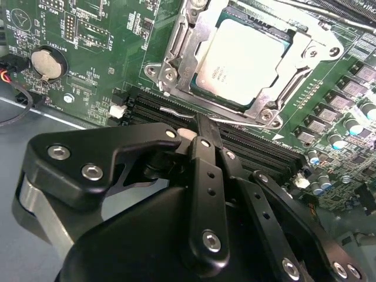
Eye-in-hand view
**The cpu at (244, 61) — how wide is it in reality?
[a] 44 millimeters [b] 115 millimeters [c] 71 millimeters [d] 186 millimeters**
a

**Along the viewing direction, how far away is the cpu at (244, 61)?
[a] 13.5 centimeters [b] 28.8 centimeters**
a

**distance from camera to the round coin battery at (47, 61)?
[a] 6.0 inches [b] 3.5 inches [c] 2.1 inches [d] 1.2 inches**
a

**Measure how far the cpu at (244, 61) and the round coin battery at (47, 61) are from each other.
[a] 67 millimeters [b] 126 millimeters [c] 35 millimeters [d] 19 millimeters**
b

